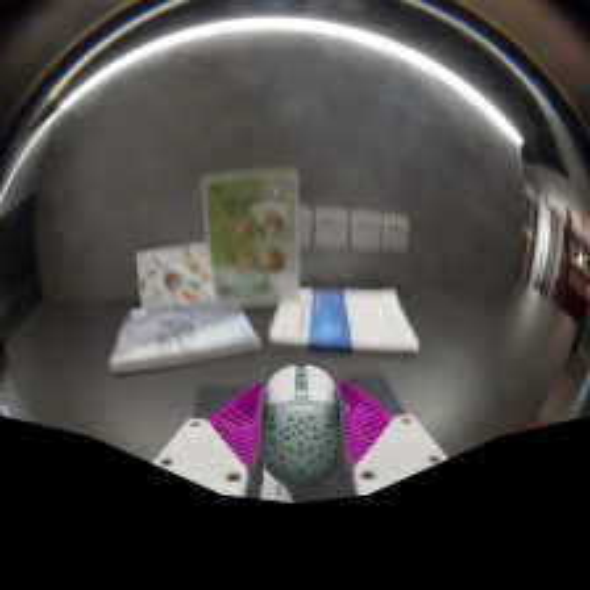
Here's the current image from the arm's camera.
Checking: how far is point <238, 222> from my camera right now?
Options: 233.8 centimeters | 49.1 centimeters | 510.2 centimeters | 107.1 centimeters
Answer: 49.1 centimeters
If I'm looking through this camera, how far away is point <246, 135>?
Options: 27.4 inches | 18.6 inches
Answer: 18.6 inches
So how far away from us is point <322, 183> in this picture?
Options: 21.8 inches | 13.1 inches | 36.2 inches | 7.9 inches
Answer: 21.8 inches
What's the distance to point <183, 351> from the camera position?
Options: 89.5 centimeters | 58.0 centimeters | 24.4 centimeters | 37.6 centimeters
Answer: 37.6 centimeters
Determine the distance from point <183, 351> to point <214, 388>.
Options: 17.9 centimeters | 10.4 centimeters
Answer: 10.4 centimeters
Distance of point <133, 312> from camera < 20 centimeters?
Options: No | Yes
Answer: No
